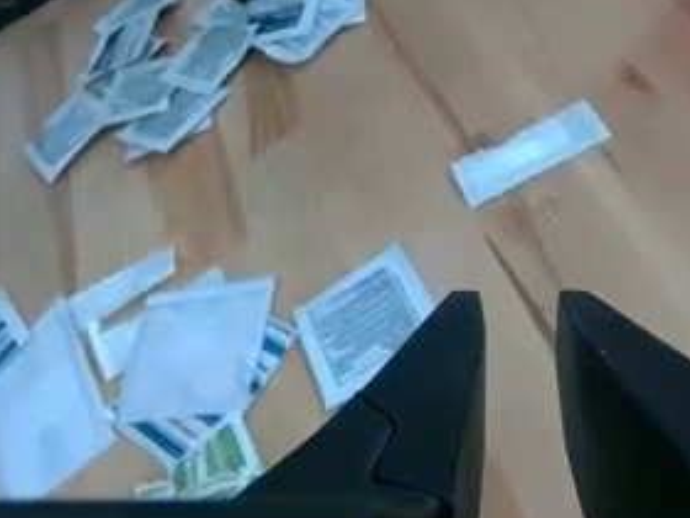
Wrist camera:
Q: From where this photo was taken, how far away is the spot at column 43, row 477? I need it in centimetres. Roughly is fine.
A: 33
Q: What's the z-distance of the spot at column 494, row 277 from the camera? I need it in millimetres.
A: 285
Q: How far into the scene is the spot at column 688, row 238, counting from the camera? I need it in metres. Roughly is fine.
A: 0.26
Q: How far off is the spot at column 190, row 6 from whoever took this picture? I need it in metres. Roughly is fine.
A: 0.50
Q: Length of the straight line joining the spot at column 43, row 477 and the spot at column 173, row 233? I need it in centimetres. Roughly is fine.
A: 11
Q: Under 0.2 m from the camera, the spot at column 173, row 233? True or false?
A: false
